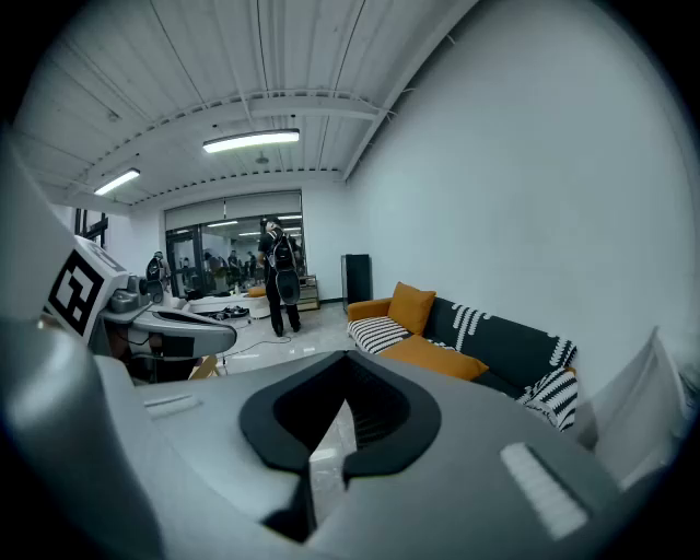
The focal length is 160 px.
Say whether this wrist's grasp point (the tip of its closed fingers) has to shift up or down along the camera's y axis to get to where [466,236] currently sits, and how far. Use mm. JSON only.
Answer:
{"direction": "up", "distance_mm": 338}

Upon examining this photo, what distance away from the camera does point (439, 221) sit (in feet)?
4.033

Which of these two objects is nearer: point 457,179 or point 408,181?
point 457,179

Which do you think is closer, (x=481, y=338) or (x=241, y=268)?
(x=481, y=338)

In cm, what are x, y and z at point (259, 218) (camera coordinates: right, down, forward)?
(-194.4, -128.1, 319.5)

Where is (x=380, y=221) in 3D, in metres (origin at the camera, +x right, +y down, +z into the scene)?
(0.421, -0.787, 2.228)

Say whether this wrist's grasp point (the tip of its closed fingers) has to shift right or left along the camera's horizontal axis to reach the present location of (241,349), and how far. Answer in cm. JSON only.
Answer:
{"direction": "left", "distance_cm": 140.2}

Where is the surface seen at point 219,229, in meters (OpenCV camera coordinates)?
(-2.902, -1.077, 3.035)

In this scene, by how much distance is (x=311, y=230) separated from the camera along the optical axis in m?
3.220

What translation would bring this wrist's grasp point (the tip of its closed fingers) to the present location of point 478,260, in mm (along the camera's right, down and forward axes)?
(857, -164, 824)

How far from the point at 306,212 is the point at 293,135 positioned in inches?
66.82

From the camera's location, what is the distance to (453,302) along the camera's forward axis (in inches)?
45.87

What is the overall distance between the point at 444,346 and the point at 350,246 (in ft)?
8.774

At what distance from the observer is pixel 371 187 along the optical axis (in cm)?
237.1

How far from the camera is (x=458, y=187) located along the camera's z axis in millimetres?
980

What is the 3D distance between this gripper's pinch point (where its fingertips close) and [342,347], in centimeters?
194.0

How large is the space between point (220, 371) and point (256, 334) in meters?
0.915

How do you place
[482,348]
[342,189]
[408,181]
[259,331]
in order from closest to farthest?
[482,348]
[408,181]
[259,331]
[342,189]

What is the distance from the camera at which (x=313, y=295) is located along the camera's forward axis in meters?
3.236

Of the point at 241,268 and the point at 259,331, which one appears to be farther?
the point at 241,268

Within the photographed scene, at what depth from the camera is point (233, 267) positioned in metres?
3.230

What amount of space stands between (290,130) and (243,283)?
309.1 cm

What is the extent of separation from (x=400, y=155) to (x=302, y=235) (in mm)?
2411

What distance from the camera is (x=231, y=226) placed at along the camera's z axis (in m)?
3.097

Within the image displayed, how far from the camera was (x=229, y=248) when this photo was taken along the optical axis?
3.161 metres

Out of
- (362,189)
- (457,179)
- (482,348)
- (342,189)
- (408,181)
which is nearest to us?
(482,348)

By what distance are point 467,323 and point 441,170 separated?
1.187 m
